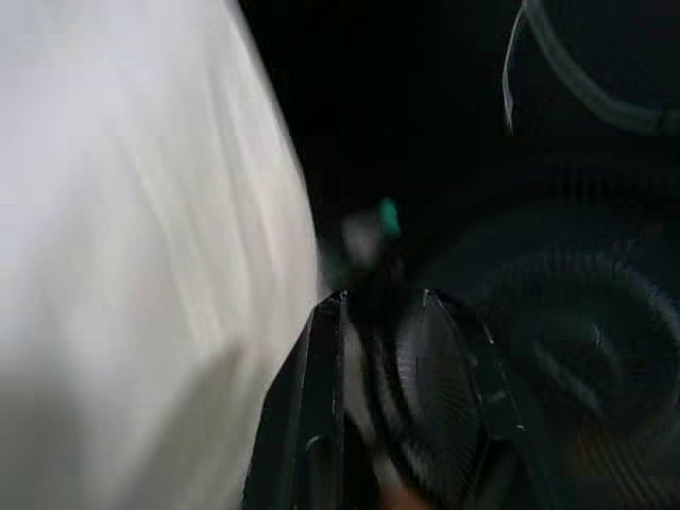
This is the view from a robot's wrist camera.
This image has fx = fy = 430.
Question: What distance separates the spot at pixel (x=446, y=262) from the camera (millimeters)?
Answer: 486 mm

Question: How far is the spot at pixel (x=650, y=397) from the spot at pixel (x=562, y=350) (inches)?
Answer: 3.4 in

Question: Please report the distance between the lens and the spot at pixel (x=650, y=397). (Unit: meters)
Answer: 0.411 m

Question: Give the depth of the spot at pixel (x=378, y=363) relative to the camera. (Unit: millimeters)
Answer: 513 mm

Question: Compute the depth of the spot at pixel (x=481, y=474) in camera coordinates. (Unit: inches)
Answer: 2.7 in

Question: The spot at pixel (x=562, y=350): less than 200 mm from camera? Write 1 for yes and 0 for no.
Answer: 0

